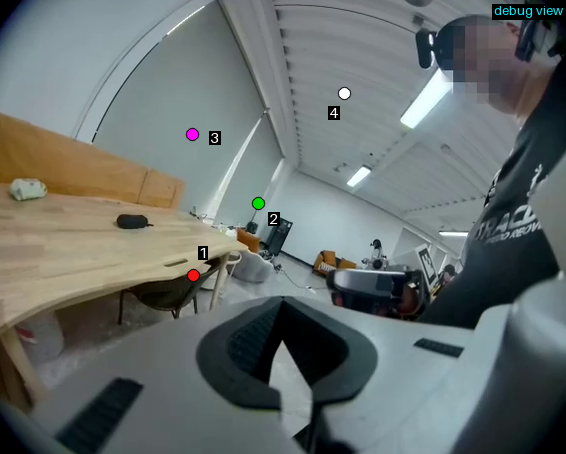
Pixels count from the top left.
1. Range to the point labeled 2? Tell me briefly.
Around 3.75 m.
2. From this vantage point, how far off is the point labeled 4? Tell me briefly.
Somewhere near 1.53 m.
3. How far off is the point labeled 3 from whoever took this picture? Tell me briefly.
That's 1.14 m.
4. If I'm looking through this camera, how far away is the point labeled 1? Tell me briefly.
Depth: 0.58 m.
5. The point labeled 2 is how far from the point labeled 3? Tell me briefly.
About 2.64 m, straight-line.
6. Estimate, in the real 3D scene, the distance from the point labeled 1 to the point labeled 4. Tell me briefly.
roughly 2.53 m
